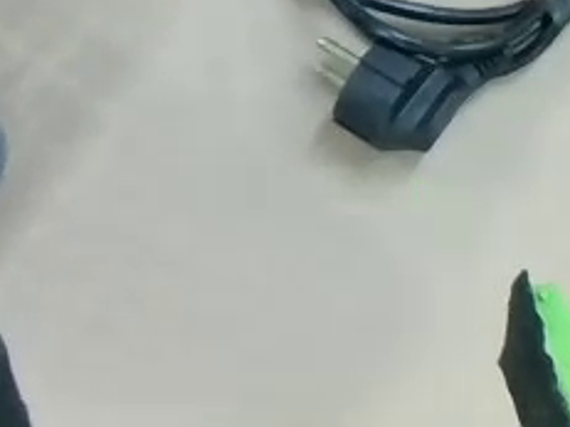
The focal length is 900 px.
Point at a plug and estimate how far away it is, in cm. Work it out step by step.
Pixel: (400, 97)
Opposite edges: (393, 148), (401, 52)
Apparent size = √((401 - 393)² + (148 - 52)²) = 96 px
True size ≈ 3.4 cm
Depth = focal length × true size / apparent size = 900 × 3.4 / 96 = 31.9 cm
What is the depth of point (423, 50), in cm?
31.4
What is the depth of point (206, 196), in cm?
33.0
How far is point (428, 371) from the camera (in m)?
0.326
